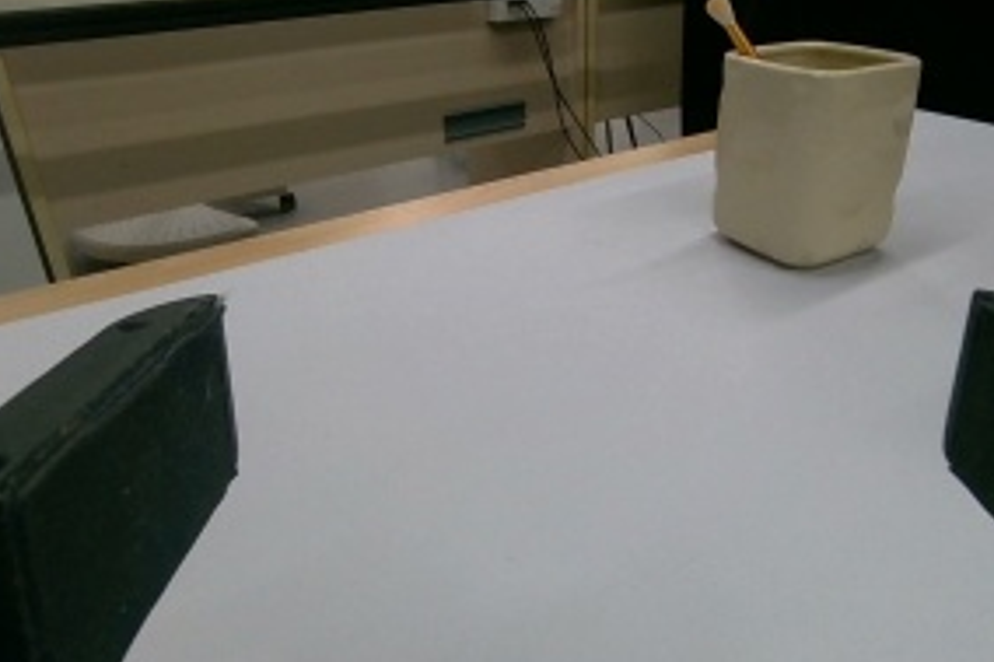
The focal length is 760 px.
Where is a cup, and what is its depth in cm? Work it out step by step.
Position in the image: (820, 96)
Opposite edges: (719, 143), (899, 165)
Size in pixels = sqrt((899 - 719)^2 + (165 - 143)^2) = 181 px
True size: about 9.5 cm
Distance from the camera = focal length * true size / size in pixels = 760 * 9.5 / 181 = 39.9 cm
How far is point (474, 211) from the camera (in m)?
0.518
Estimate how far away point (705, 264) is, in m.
0.428
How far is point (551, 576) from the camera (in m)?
0.231
